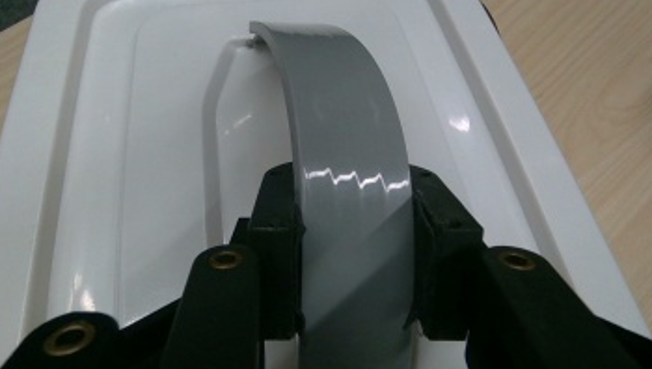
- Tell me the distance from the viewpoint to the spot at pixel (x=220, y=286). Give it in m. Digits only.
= 0.064
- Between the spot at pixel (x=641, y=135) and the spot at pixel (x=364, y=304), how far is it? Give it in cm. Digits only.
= 35.4
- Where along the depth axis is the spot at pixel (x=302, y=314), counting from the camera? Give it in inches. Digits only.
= 3.2
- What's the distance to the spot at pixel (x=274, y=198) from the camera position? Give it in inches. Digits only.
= 3.5
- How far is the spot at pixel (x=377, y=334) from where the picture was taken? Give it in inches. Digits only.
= 3.4
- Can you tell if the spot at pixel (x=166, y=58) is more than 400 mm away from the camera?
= no
